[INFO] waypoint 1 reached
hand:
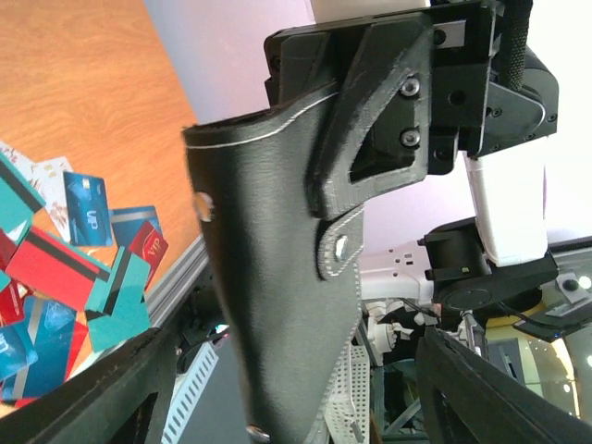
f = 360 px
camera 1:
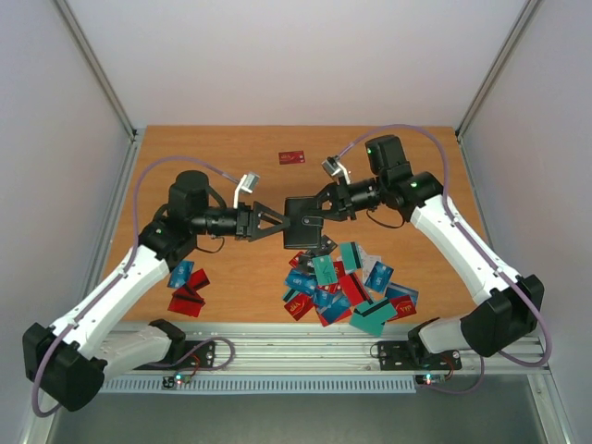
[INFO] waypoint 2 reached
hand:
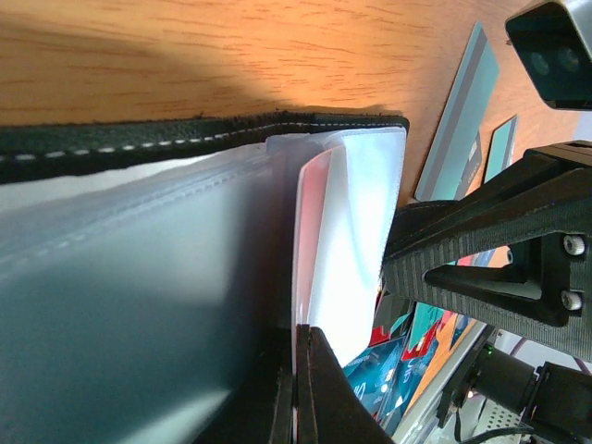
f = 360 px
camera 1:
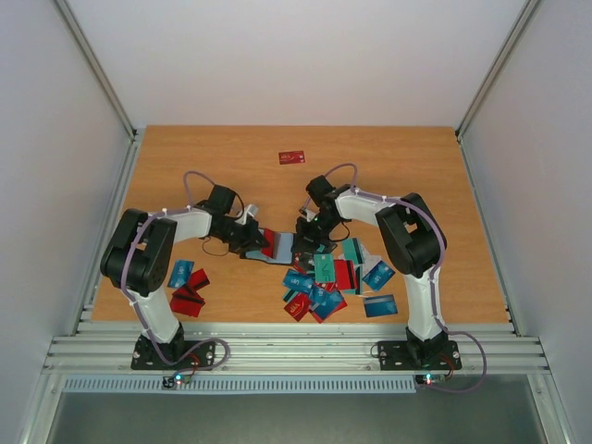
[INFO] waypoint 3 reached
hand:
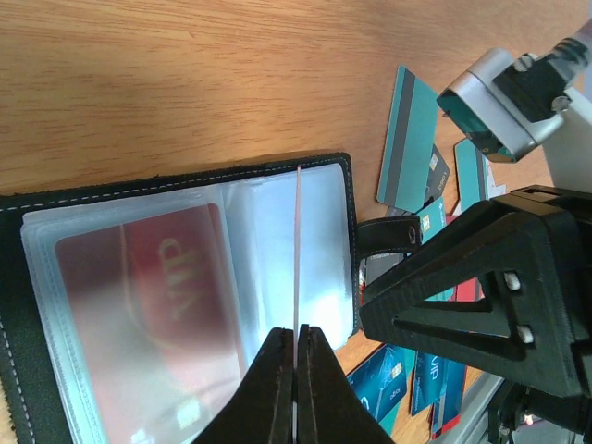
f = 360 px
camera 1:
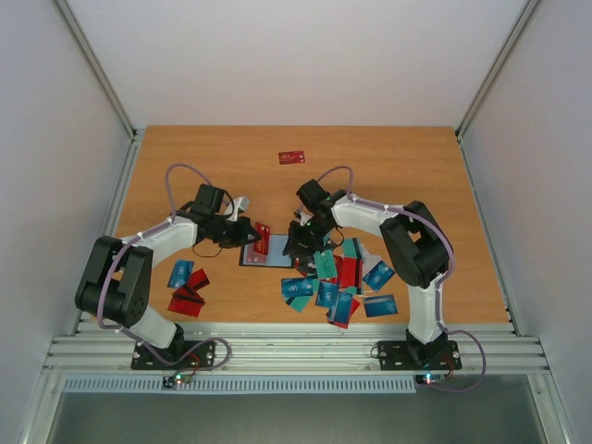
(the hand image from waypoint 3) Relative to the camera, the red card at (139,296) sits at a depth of 120 mm.
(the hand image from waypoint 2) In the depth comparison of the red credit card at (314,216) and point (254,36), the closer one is point (254,36).
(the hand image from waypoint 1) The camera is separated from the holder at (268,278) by 86 mm.
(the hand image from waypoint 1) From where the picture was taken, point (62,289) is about 361 mm away.
